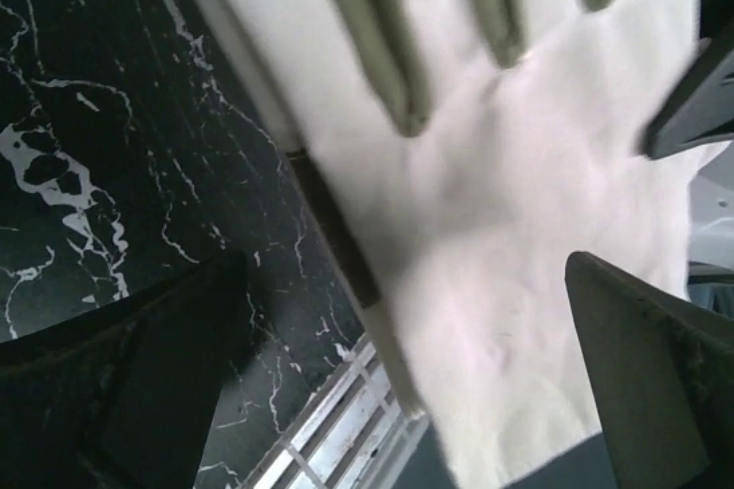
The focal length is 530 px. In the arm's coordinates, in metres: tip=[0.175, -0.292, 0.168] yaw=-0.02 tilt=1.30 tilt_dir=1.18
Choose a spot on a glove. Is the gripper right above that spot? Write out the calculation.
Glove: pixel (469, 38)
Where the gripper would land: (377, 264)
Offset right in the image ≈ -0.005 m (measured in the arm's xy plane; from this camera angle, the point appears right of the landing spot)
Offset up in the image ≈ 0.059 m
Image right, in the arm's axes = (cos(yaw), sin(yaw)) = (cos(-0.02), sin(-0.02)) = (1.000, -0.020)
Image up, in the arm's axes = (-sin(yaw), cos(yaw)) = (0.020, 1.000)
Move = offset right × image right + offset up × image up = -0.005 × (1.000, -0.020) + 0.059 × (0.020, 1.000) = (-0.004, 0.059) m
Goal = tip + move = (0.175, -0.292) + (-0.004, 0.059) = (0.171, -0.233) m
Length of the move = √((-0.004)² + 0.059²) = 0.059 m
Lined up (within 0.02 m)? 0.059 ≥ 0.02, so no
